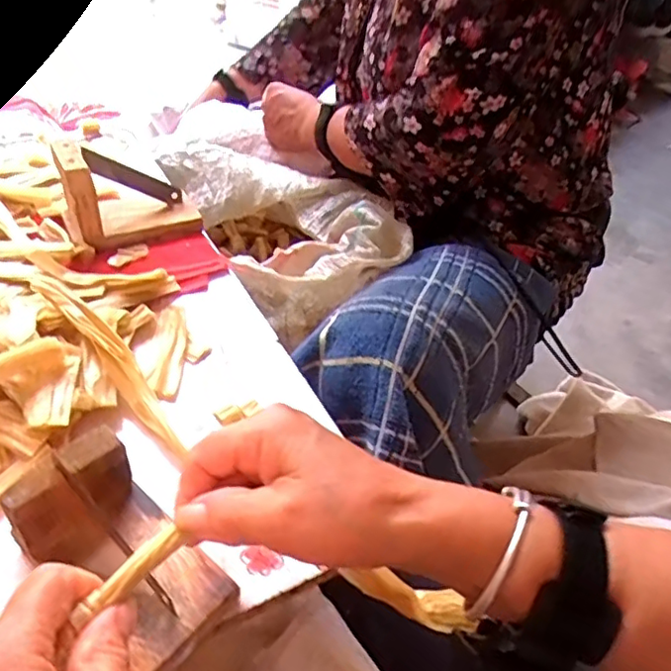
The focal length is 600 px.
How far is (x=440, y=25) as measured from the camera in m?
0.536

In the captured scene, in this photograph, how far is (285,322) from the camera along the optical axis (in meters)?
0.590

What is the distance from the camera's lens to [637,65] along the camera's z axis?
1963 mm

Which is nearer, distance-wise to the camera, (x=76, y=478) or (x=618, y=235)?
(x=76, y=478)

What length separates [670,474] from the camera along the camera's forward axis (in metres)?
0.660

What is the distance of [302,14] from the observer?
87.6cm

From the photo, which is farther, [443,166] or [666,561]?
[443,166]

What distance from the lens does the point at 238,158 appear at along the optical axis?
71.4cm

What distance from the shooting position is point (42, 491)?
0.293 m

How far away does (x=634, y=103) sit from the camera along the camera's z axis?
2019mm

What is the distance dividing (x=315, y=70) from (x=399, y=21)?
1.045 feet

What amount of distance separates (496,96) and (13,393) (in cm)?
45.9

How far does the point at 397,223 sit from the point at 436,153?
0.081m

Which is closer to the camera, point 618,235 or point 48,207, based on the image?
point 48,207

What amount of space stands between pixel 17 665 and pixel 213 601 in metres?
0.113

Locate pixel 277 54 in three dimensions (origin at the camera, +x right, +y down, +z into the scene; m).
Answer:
(-0.084, -0.408, 0.878)

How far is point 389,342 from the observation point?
471mm

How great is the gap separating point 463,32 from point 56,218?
1.272 feet

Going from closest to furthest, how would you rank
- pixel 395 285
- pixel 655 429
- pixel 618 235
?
pixel 395 285 < pixel 655 429 < pixel 618 235

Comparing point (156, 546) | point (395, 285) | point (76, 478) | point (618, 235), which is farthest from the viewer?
point (618, 235)

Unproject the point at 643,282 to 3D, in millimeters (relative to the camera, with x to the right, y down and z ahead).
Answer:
(661, -114, 1297)

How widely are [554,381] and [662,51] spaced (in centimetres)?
151.8

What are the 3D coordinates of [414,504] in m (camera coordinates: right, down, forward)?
(0.034, 0.072, 0.258)
